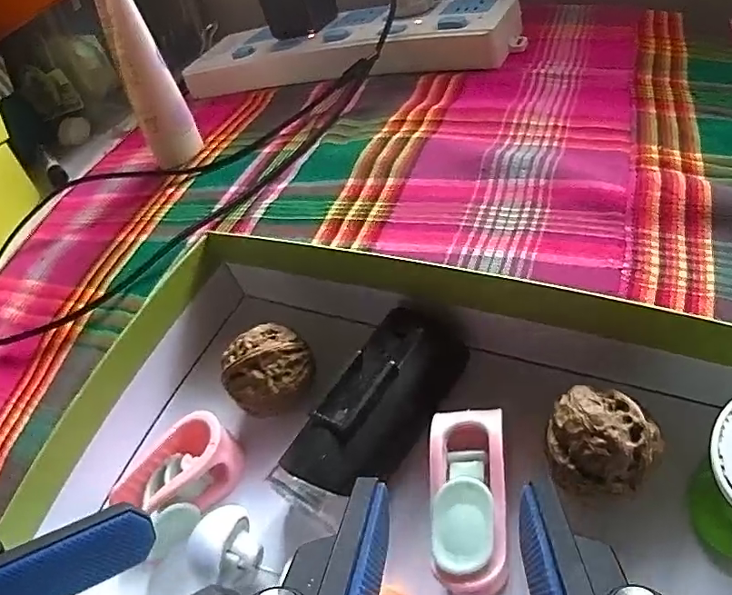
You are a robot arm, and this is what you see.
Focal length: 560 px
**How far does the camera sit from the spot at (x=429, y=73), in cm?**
The depth is 32.3 centimeters.

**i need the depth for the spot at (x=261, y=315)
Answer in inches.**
The depth is 8.4 inches.

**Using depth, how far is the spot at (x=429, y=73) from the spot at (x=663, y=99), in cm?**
I get 14.0 centimeters.

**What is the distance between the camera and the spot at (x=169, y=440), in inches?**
I'd say 6.5 inches.

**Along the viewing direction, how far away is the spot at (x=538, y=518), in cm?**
9.7 centimeters from the camera.

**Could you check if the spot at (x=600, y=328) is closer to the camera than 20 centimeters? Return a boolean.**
true

